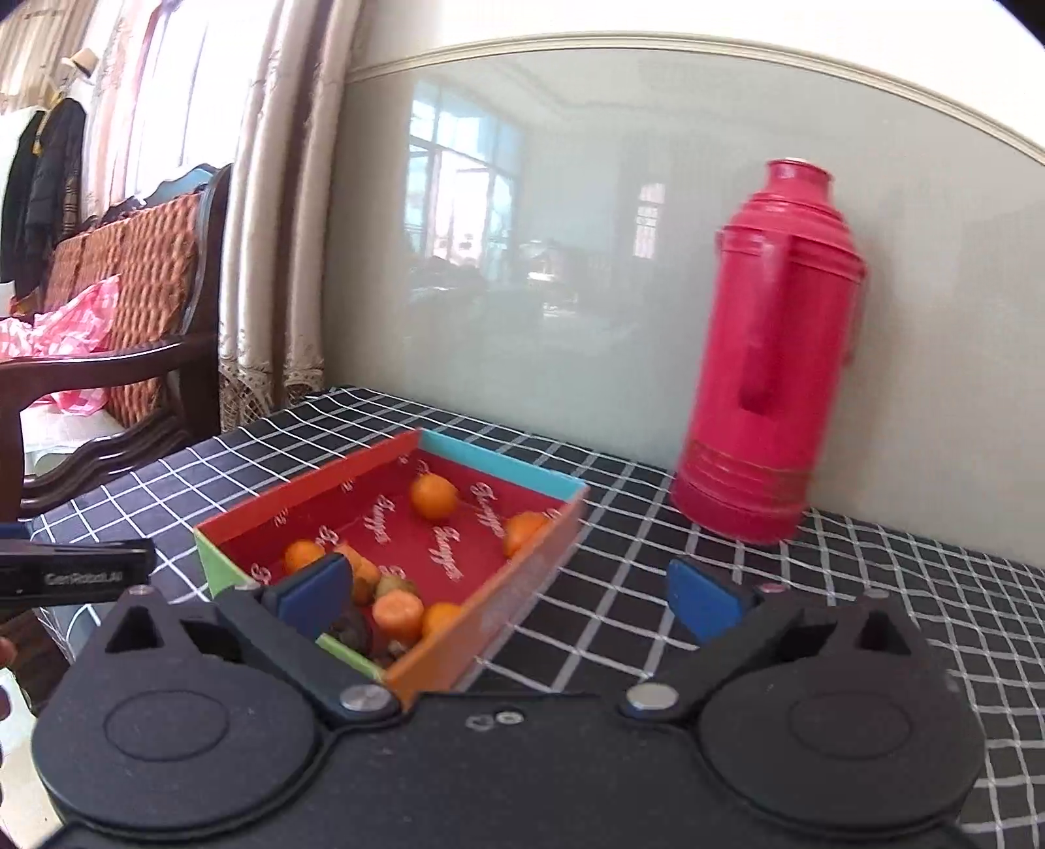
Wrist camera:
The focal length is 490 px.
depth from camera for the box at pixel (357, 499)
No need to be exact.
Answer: ~38cm
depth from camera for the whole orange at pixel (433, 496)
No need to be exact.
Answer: ~40cm
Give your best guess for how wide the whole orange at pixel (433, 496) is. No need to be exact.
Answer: ~4cm
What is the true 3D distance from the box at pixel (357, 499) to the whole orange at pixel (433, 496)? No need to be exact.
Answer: ~6cm
